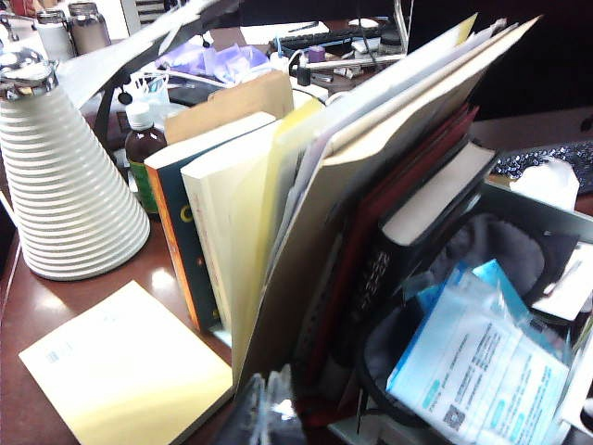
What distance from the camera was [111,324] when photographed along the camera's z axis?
1.601 ft

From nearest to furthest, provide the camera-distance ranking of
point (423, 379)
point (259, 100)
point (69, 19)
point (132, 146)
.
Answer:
point (423, 379)
point (259, 100)
point (132, 146)
point (69, 19)

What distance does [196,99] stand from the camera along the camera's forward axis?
86.1 cm

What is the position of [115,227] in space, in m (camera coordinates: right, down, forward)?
(-0.246, 0.008, 0.558)

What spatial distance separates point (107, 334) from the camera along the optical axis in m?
0.479

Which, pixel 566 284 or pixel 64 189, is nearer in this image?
pixel 566 284

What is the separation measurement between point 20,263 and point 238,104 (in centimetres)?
40.5

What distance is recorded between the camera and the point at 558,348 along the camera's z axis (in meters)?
0.264

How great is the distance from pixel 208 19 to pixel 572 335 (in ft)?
2.019

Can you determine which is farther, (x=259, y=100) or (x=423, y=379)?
(x=259, y=100)

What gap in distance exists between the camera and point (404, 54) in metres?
1.015

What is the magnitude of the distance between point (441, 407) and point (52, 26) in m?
0.959

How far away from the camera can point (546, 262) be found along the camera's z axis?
0.319 meters

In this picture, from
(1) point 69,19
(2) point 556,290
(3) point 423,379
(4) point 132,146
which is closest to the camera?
(3) point 423,379

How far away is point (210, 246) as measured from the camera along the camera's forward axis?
1.294ft

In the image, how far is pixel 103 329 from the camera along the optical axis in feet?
1.586

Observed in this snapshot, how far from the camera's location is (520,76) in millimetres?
576

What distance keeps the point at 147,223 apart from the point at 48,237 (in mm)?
131

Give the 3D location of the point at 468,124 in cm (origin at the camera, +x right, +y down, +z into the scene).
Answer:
(13.5, -7.8, 34.2)

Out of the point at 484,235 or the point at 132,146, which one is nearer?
the point at 484,235

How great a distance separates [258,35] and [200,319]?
1071 millimetres

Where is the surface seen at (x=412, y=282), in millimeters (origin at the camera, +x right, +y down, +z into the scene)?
(78, 43, 295)

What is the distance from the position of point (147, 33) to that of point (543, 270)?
616 mm
